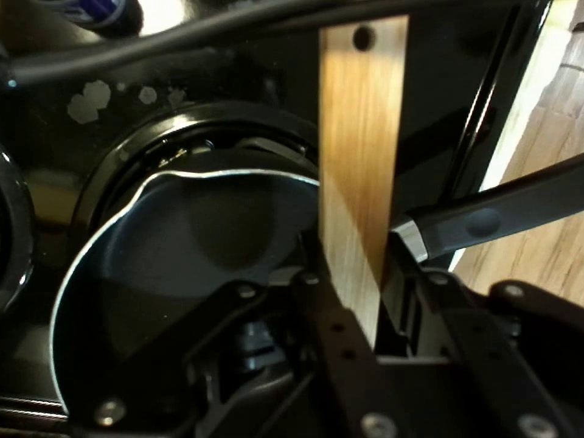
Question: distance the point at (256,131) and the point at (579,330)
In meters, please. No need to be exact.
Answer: Around 0.24m

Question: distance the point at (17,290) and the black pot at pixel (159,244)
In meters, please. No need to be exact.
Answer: Around 0.11m

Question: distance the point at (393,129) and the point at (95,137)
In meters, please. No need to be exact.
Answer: Around 0.23m

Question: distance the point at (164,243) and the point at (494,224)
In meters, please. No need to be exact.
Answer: Around 0.21m

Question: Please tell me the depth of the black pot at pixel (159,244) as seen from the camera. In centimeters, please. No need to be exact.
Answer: Around 31cm

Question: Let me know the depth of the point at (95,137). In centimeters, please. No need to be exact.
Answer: Around 30cm

